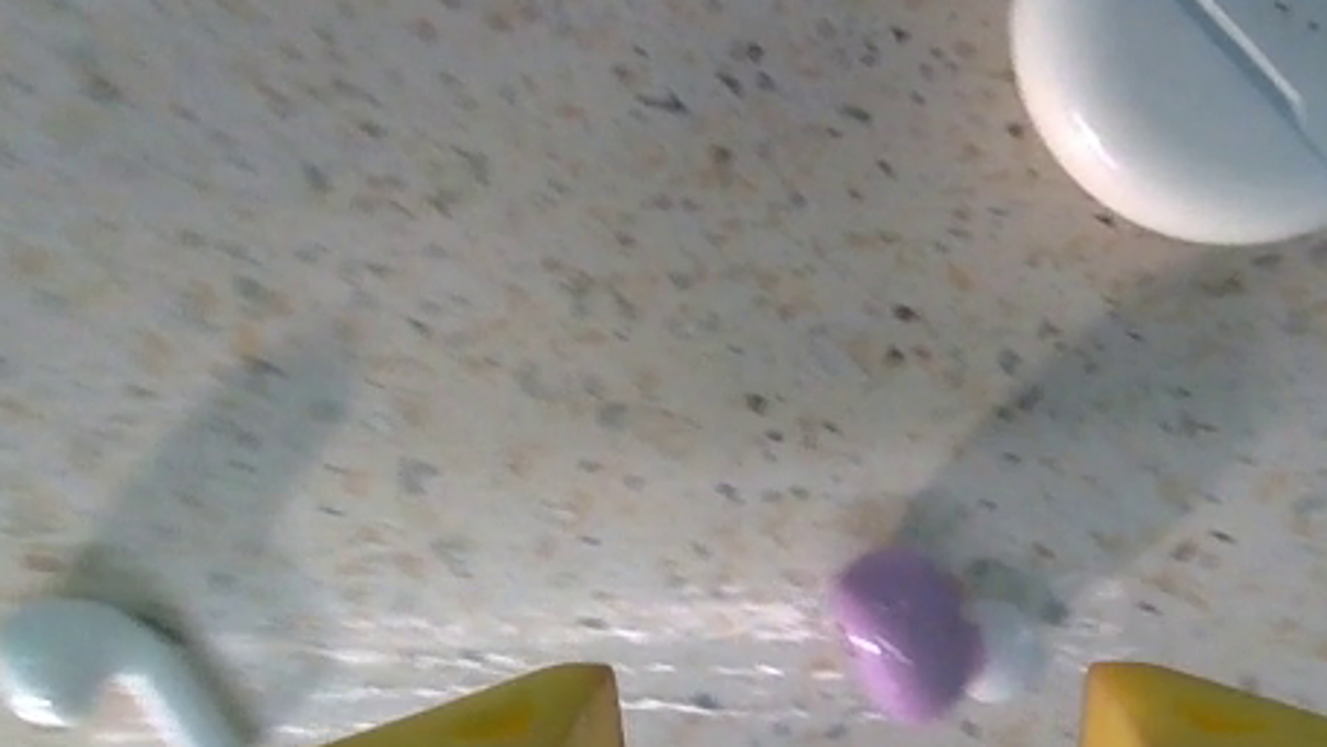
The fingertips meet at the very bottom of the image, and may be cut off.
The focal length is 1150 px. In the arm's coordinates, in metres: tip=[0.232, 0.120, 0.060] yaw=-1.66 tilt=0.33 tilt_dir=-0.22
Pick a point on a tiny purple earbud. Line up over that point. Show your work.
Tiny purple earbud: pixel (911, 628)
Spot straight below the gripper: (832, 524)
Gap right in the picture ~ 0.009 m
Gap up in the picture ~ -0.010 m
Picture right, in the arm's axes = (cos(yaw), sin(yaw)) = (cos(-1.66), sin(-1.66)) = (-0.089, -0.996)
Picture up, in the arm's axes = (-sin(yaw), cos(yaw)) = (0.996, -0.089)
Move = gap right * picture right + gap up * picture up = 0.009 * (-0.089, -0.996) + (-0.010) * (0.996, -0.089) = (-0.011, -0.008) m
New position = tip + move = (0.232, 0.120) + (-0.011, -0.008) = (0.221, 0.112) m
Length of the move = sqrt((-0.011)**2 + (-0.008)**2) = 0.014 m
Lined up before moving (within 0.02 m)? 0.014 < 0.02, so yes
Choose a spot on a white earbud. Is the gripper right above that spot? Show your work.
White earbud: pixel (103, 672)
Spot straight below the gripper: (832, 524)
Gap right in the picture ~ -0.088 m
Gap up in the picture ~ -0.015 m
Picture right, in the arm's axes = (cos(yaw), sin(yaw)) = (cos(-1.66), sin(-1.66)) = (-0.089, -0.996)
Picture up, in the arm's axes = (-sin(yaw), cos(yaw)) = (0.996, -0.089)
Move = gap right * picture right + gap up * picture up = -0.088 * (-0.089, -0.996) + (-0.015) * (0.996, -0.089) = (-0.007, 0.089) m
New position = tip + move = (0.232, 0.120) + (-0.007, 0.089) = (0.225, 0.209) m
Length of the move = sqrt((-0.007)**2 + 0.089**2) = 0.089 m
Lined up (within 0.02 m)? 0.089 >= 0.02, so no
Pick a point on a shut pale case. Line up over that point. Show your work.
Shut pale case: pixel (1246, 7)
Spot straight below the gripper: (832, 524)
Gap right in the picture ~ 0.041 m
Gap up in the picture ~ 0.060 m
Picture right, in the arm's axes = (cos(yaw), sin(yaw)) = (cos(-1.66), sin(-1.66)) = (-0.089, -0.996)
Picture up, in the arm's axes = (-sin(yaw), cos(yaw)) = (0.996, -0.089)
Move = gap right * picture right + gap up * picture up = 0.041 * (-0.089, -0.996) + 0.060 * (0.996, -0.089) = (0.056, -0.046) m
New position = tip + move = (0.232, 0.120) + (0.056, -0.046) = (0.288, 0.074) m
Length of the move = sqrt(0.056**2 + (-0.046)**2) = 0.072 m
Lined up before moving (within 0.02 m)? 0.072 >= 0.02, so no
